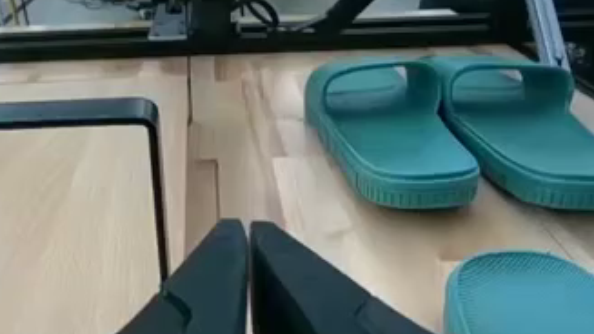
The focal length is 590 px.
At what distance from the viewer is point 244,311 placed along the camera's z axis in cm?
7.4

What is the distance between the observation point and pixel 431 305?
0.310 m

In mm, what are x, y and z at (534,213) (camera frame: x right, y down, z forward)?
(137, 27, 377)

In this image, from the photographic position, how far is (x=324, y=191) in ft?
1.257

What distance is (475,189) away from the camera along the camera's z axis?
1.249 ft

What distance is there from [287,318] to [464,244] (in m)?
0.287

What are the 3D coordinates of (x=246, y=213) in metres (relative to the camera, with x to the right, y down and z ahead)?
(-0.032, 0.028, 0.360)

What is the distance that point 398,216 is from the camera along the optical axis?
36.9cm

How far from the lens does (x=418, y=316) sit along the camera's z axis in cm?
30.2

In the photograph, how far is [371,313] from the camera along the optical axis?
73 millimetres

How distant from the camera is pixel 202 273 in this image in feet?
0.264

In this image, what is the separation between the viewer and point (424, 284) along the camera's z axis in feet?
1.054

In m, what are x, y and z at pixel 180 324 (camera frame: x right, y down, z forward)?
(-0.013, 0.018, 0.066)
